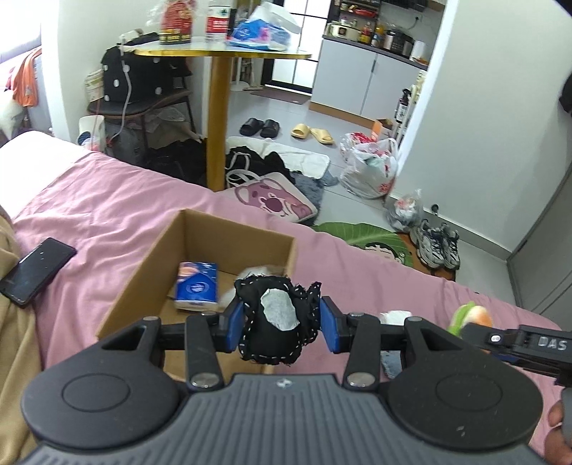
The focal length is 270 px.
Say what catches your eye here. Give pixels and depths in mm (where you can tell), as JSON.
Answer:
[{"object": "round table", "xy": [222, 53], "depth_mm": 481}, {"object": "pink sheet", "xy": [118, 200], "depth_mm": 436}, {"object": "yellow column leg", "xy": [217, 118], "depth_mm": 843}, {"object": "floor", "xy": [307, 118]}]

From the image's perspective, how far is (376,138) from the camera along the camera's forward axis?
1609 millimetres

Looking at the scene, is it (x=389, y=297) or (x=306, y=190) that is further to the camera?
(x=306, y=190)

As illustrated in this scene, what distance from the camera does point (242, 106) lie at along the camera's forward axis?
215.6cm

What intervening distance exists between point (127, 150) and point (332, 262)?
110.1 centimetres

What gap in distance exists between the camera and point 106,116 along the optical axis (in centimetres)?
89.5

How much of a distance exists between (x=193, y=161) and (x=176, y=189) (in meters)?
0.72

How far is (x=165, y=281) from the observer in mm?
307

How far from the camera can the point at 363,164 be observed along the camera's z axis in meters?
1.24

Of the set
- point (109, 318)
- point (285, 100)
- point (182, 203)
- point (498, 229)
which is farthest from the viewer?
point (285, 100)

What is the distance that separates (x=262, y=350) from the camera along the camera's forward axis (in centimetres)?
13.1

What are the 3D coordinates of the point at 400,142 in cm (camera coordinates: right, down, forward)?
(66.6, -54.6, 133.6)

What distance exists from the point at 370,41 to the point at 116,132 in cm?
228.3

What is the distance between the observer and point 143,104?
35.95 inches

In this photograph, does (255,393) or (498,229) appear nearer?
(255,393)

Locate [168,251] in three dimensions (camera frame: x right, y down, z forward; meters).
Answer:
(-0.139, 0.015, 0.301)

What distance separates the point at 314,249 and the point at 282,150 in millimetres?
1295

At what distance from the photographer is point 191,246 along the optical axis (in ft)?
1.15
